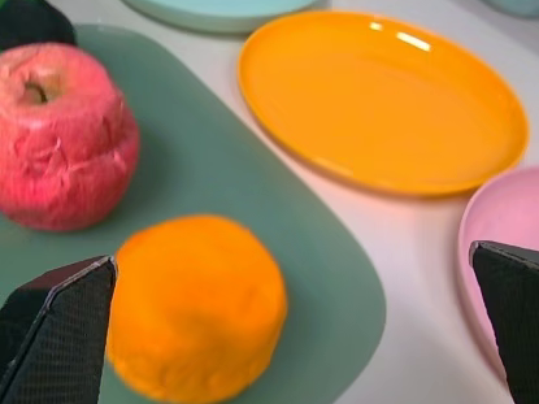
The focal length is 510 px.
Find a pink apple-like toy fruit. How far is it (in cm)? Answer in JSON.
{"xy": [46, 129], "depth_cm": 20.2}
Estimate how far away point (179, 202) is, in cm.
27.6
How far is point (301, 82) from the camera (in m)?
0.380
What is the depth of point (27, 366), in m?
0.064
